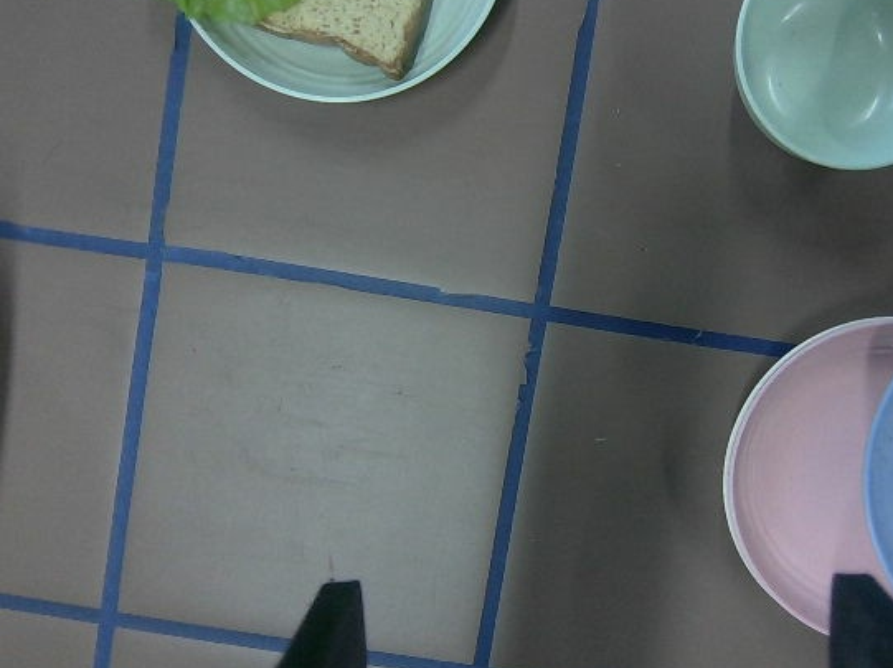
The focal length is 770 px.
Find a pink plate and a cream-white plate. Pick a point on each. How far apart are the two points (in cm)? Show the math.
Pink plate: at (801, 429), depth ≈ 48.3 cm
Cream-white plate: at (314, 71), depth ≈ 46.2 cm
Difference in the image plane ≈ 37.2 cm
Depth difference = 48.3 − 46.2 = 2.1 cm
Straight-line distance = √(difference in the image plane² + depth difference²) = √(37.2² + 2.1²) = 37.3 cm
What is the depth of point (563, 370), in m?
0.488
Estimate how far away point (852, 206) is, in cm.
48.4
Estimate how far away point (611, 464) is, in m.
0.493
